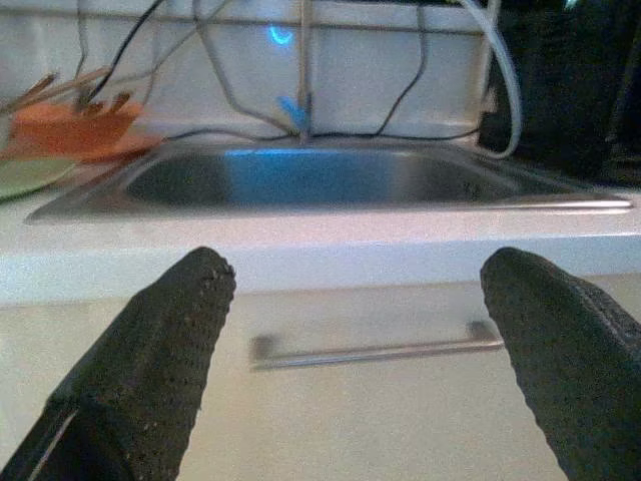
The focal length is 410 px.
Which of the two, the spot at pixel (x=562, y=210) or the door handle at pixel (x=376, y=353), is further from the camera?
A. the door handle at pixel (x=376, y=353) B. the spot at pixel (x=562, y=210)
B.
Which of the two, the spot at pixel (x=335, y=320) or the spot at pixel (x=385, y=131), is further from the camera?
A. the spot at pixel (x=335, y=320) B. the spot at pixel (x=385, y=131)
B.
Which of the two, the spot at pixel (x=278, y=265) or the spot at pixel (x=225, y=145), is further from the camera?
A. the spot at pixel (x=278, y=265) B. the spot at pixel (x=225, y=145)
B.
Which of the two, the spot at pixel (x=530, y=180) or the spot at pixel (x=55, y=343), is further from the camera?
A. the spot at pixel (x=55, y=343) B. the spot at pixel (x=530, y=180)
B.
